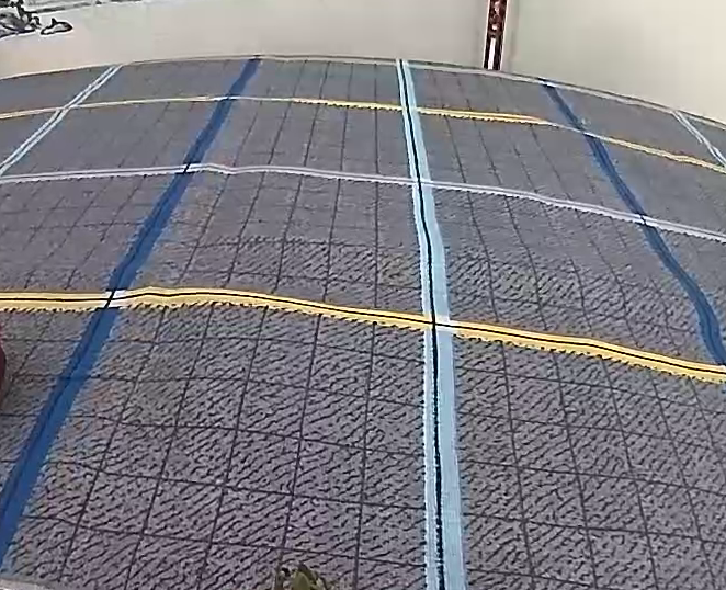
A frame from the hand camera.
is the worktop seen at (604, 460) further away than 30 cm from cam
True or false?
false
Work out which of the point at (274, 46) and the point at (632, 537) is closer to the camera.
point at (632, 537)
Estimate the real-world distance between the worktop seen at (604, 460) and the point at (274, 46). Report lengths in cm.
52
